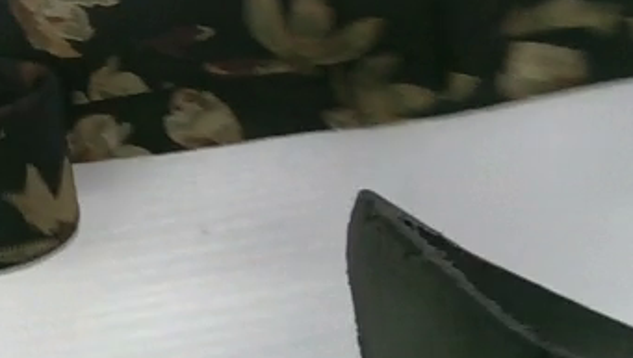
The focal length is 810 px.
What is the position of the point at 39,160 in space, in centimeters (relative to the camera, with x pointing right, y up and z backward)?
(-6.2, 0.4, -17.4)

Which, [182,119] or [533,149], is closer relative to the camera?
[182,119]

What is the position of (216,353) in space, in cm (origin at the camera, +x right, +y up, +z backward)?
(-3.2, -5.4, -25.4)

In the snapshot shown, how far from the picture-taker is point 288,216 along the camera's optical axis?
0.778 ft

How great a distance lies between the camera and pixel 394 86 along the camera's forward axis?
21.4cm

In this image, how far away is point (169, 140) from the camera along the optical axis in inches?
8.41

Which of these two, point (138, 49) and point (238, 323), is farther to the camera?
point (238, 323)

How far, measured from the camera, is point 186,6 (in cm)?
19.1

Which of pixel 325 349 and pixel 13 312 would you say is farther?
pixel 325 349

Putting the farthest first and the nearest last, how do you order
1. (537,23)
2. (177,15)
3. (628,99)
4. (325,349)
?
(325,349) → (628,99) → (537,23) → (177,15)

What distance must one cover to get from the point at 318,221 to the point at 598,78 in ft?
0.27

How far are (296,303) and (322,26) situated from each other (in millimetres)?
92

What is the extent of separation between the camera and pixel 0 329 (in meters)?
0.24

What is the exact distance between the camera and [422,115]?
222 mm

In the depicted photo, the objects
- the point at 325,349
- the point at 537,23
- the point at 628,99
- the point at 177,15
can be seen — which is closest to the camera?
the point at 177,15

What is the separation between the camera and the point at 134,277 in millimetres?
238

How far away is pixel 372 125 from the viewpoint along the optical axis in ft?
0.74

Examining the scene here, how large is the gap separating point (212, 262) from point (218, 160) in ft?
0.11

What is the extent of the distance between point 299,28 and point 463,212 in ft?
0.26

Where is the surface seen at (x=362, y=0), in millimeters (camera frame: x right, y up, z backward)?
(11, 43, -198)

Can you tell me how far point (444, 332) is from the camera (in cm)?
9.9

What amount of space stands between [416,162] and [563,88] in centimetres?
4.2

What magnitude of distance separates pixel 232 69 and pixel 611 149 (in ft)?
0.37
